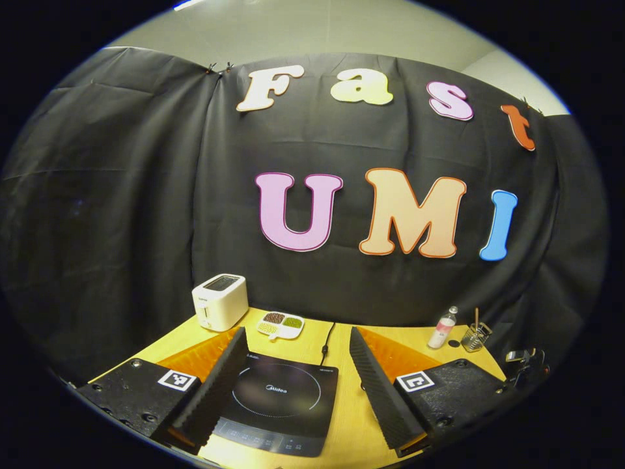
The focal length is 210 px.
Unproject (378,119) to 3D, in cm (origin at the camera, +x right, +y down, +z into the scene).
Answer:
(26.1, -50.0, 65.9)

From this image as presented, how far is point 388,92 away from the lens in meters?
0.629

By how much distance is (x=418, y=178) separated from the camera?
0.649m

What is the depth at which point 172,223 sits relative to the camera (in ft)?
2.424

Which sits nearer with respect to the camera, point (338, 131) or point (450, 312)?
point (450, 312)

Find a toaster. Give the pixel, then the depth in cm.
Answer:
(219, 301), 55.9 cm

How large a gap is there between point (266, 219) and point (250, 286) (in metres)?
0.317

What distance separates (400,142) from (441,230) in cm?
38.7

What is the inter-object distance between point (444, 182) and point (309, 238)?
1.842ft

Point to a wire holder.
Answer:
(476, 336)

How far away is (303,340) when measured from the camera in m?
0.617

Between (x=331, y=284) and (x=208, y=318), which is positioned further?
(x=331, y=284)

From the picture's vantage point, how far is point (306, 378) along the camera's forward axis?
0.380 m

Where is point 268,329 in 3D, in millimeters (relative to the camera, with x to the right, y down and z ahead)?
(-147, 373, 636)

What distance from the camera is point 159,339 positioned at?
44.8 cm

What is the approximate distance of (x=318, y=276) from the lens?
2.449 ft

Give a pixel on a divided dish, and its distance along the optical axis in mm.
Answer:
(281, 324), 677 mm

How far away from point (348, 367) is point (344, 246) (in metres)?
0.453

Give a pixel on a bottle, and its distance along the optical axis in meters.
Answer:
(443,329), 0.532 meters

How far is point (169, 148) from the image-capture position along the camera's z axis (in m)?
0.662

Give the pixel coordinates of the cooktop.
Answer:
[280,400]

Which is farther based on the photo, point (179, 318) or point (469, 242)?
point (179, 318)
